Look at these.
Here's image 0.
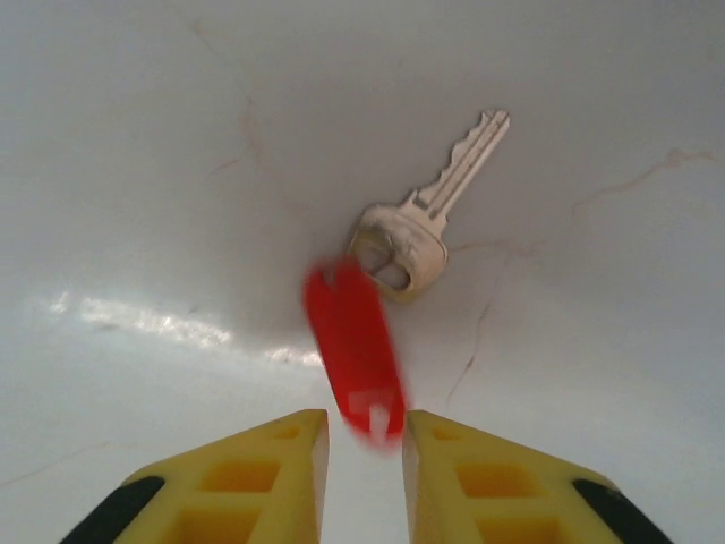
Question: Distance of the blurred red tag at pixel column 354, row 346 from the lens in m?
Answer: 0.109 m

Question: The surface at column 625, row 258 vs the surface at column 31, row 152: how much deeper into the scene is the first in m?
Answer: 0.026 m

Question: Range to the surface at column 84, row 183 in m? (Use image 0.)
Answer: 0.099 m

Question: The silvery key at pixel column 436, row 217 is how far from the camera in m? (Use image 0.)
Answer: 0.112 m

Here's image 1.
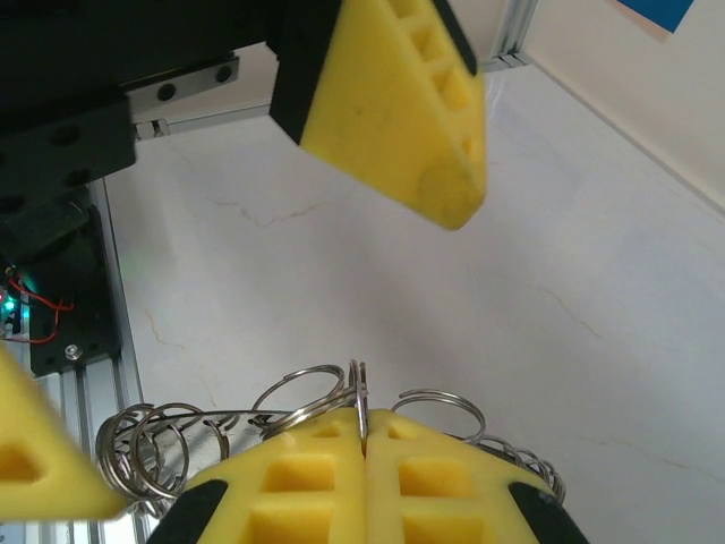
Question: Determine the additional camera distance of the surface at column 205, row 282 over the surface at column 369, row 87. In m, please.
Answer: 0.340 m

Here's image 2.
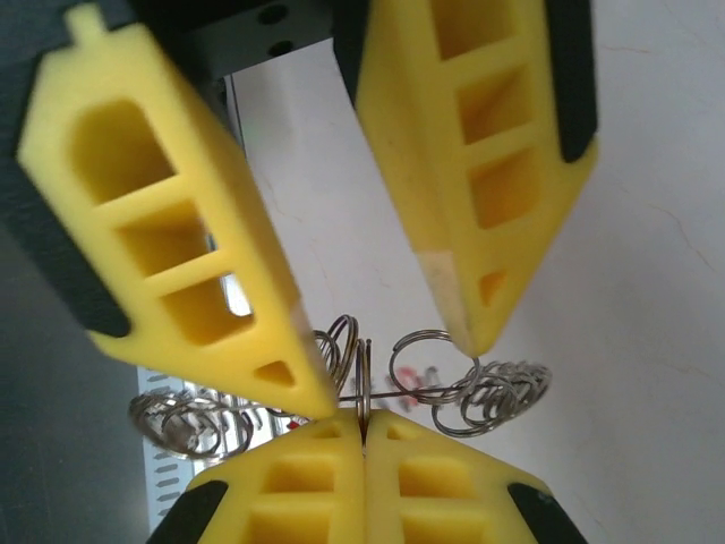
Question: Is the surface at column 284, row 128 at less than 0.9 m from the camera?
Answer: yes

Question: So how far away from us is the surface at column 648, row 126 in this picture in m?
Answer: 0.481 m

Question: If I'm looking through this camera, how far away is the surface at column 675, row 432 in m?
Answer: 0.378 m

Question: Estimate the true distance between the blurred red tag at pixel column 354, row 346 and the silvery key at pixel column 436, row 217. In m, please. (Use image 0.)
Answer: 0.038 m

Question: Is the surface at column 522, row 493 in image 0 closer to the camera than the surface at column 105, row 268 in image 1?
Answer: yes

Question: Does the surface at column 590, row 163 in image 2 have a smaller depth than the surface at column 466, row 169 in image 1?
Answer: yes

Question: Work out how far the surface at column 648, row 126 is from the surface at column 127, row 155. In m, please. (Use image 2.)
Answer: 0.562 m

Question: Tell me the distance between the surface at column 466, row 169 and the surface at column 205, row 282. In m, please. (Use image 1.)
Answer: 0.393 m

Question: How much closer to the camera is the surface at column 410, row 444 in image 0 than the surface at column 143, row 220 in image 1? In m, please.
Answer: 0.409 m

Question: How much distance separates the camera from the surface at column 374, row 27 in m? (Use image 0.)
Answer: 0.096 m

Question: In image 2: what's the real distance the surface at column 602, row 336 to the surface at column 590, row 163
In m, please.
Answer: 0.394 m

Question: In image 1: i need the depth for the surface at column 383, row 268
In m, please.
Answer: 0.479 m

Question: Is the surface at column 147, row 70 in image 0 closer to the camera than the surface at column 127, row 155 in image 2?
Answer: no

